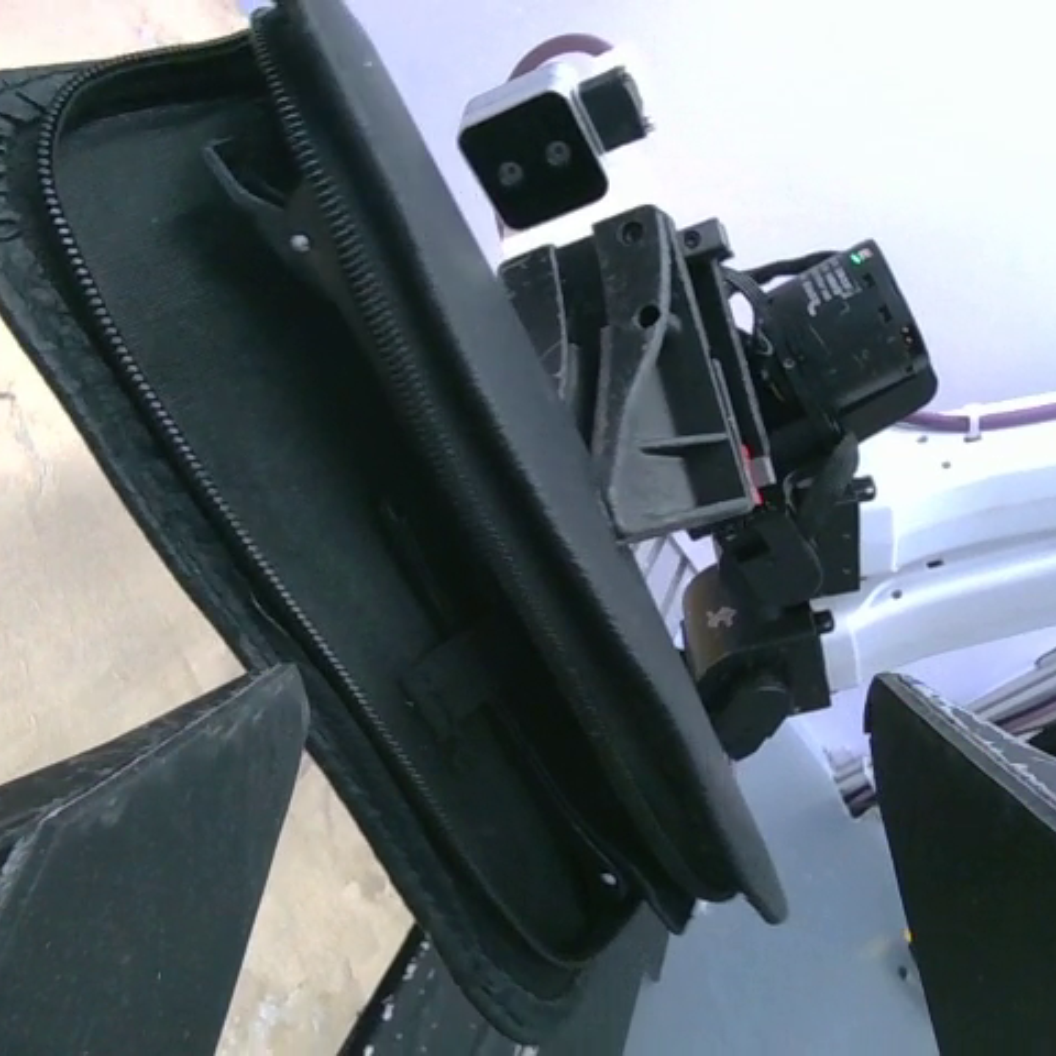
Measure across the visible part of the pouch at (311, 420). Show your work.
Physical size: about 19.1 cm
Endpoints: (119, 59), (597, 956)
Apparent size = sqrt((597 - 119)^2 + (956 - 59)^2) = 1016 px
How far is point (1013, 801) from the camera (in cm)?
9.3
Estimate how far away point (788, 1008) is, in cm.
56.4
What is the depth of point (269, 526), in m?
0.155
